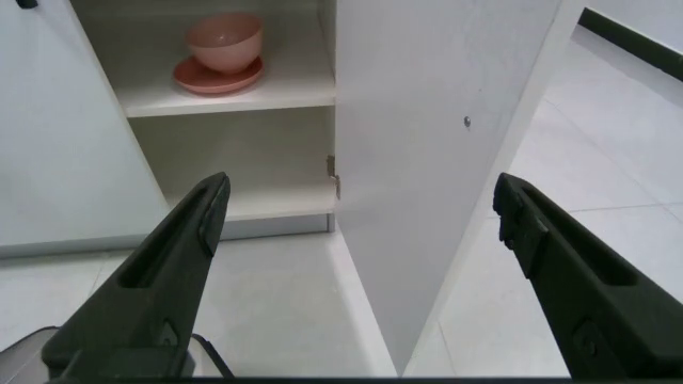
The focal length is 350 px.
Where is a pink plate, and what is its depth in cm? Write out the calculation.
Pixel: (200, 79)
Opposite edges: (174, 74), (259, 76)
Span in the image = sqrt((259 - 174)^2 + (76 - 74)^2) = 85 px
Real span: about 16.6 cm
Distance from the camera = focal length * real span / span in the image = 350 * 16.6 / 85 = 68.4 cm
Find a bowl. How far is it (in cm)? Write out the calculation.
Pixel: (233, 31)
Opposite edges: (187, 43), (261, 43)
Span in the image = 261 - 187 = 74 px
Real span: about 14.2 cm
Distance from the camera = focal length * real span / span in the image = 350 * 14.2 / 74 = 67.2 cm
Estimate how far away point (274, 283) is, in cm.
83.1
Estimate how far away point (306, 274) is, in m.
0.85
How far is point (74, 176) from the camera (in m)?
0.67
